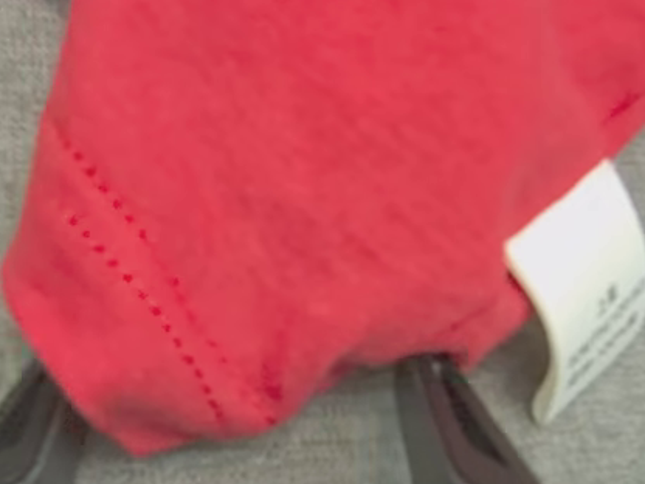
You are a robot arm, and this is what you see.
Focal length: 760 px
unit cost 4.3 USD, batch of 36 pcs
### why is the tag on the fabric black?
It isn't black, it's white with dark print.

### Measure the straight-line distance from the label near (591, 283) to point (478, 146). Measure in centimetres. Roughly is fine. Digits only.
3

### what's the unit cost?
The unit cost is 4.3 USD.

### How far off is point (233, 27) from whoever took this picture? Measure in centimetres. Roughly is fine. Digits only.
9

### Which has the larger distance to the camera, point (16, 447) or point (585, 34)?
point (585, 34)

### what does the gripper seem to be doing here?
It seems to be handling a piece of fabric, maybe to pick it up or fold it.

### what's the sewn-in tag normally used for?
It usually gives info such as size, material or care instructions.

